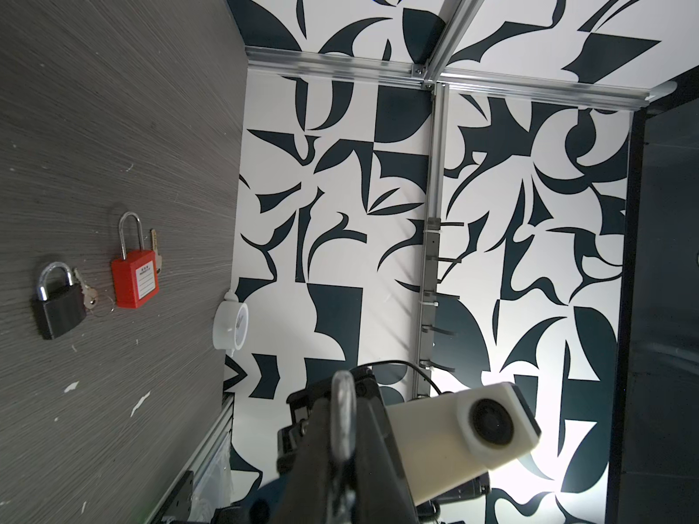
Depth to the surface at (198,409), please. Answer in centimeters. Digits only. 50.3
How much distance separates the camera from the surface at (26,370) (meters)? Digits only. 0.201
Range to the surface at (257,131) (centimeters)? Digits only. 67.3
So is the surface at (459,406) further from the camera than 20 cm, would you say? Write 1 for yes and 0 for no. 0
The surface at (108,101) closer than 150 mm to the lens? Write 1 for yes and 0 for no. 0
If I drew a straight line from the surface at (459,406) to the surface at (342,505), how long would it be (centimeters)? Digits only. 12.6
